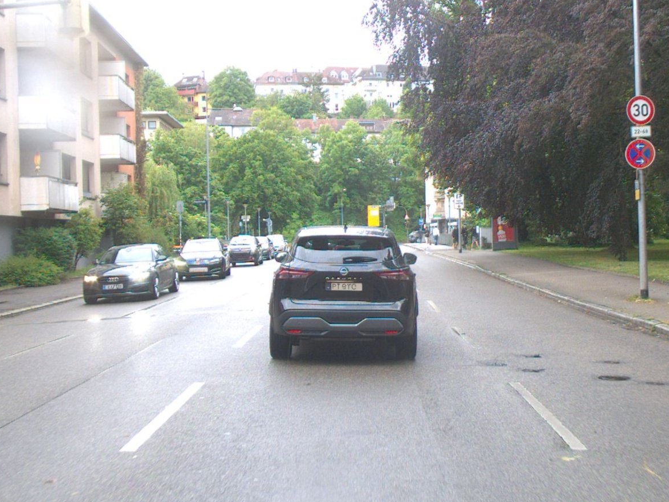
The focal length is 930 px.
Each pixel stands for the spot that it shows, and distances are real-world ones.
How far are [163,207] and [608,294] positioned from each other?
5121 centimetres

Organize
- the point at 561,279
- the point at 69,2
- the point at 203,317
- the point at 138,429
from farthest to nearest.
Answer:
the point at 561,279 > the point at 203,317 > the point at 69,2 > the point at 138,429

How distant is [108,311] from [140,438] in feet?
48.6

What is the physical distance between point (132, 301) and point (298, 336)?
1494 centimetres

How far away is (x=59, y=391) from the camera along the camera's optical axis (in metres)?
9.57

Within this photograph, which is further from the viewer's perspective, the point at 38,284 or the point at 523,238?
the point at 523,238

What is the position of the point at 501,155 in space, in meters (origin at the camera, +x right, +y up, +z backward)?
(6.44, 3.51, -35.36)

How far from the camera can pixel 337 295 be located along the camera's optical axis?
34.8ft

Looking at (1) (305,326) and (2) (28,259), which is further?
(2) (28,259)

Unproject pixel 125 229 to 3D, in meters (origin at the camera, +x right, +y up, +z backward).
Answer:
(-9.96, 0.99, -44.88)

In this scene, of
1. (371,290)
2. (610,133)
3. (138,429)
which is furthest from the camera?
(610,133)

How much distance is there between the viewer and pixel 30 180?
33569 mm

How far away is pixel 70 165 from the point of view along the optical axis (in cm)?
4178

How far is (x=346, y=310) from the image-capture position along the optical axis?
10.6 m

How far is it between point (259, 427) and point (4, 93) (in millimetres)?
27707

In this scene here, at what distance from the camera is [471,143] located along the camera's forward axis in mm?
36494

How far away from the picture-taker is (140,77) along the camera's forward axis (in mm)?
56427

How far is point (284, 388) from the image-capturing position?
31.0 ft

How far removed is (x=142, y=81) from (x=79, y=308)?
1409 inches

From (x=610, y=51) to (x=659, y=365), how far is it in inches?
569

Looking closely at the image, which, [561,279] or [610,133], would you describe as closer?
[561,279]

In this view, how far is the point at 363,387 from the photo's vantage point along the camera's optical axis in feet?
32.1

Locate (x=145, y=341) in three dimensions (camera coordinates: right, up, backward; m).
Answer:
(-2.82, -1.29, -14.08)
